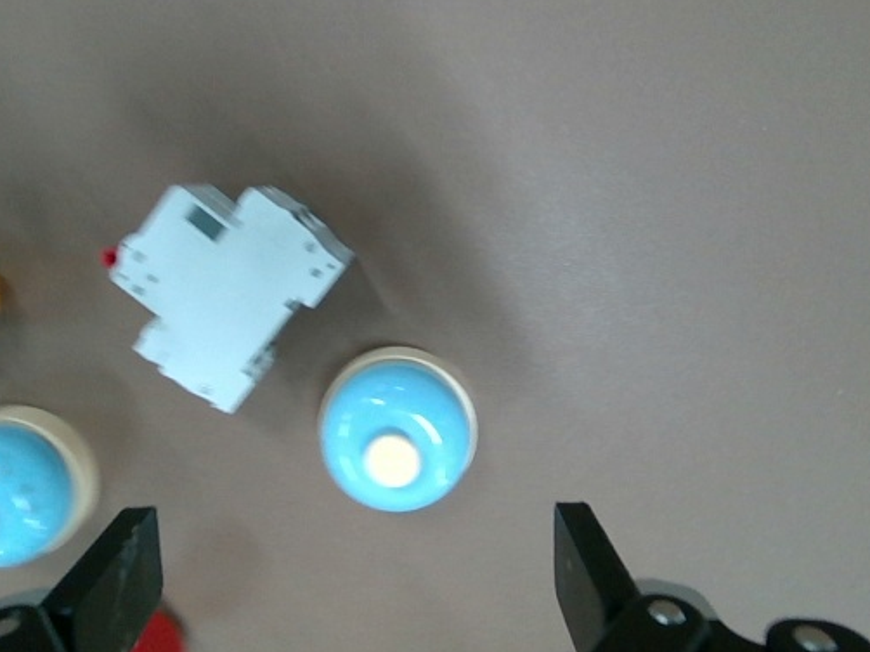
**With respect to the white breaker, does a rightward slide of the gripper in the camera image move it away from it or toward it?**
away from it

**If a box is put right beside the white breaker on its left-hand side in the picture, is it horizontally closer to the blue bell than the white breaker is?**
no

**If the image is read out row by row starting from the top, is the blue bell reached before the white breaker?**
no

